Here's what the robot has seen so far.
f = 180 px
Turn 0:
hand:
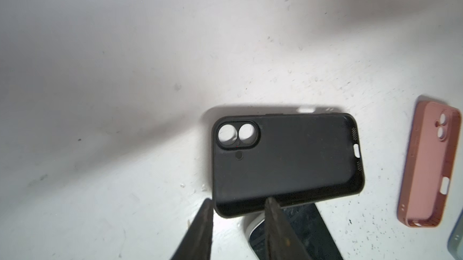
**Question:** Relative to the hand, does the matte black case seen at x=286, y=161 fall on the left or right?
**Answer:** right

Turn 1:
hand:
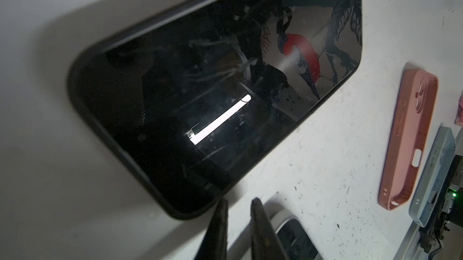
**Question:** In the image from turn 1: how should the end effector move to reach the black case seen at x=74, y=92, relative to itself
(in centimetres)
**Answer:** 5.0 left / 6.6 up / 0.9 back

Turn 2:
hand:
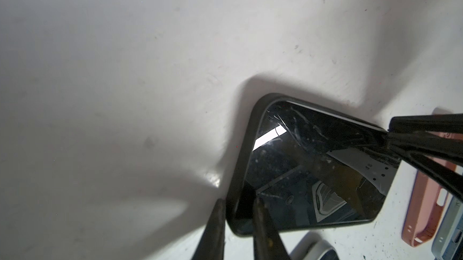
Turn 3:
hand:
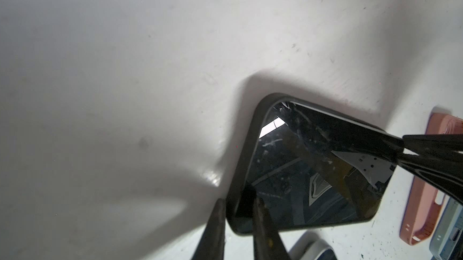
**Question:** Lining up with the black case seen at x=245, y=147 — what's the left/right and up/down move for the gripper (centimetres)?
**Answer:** 0.4 right / 2.7 up

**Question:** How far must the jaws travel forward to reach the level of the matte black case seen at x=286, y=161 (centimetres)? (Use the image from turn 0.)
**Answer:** 6.4

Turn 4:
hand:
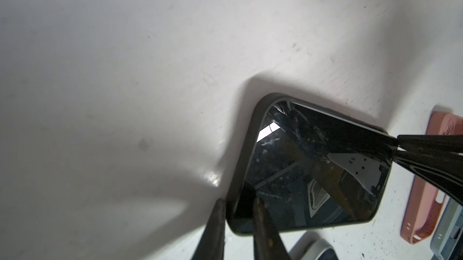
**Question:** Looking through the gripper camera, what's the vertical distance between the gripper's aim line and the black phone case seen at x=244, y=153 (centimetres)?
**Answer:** 2.5 up

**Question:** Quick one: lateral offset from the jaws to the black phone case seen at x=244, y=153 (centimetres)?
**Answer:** 0.4 right

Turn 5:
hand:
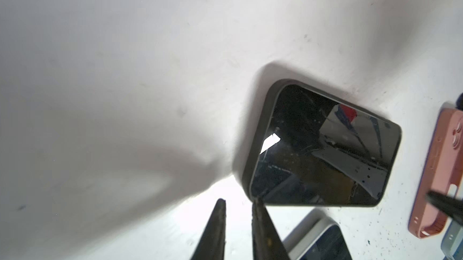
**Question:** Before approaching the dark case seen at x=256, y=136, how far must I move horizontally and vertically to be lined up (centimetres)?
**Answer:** 1.2 right / 2.2 up

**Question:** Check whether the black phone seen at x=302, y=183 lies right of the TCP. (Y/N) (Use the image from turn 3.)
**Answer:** Y

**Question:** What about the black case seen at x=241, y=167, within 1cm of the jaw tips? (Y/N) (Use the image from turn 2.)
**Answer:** N

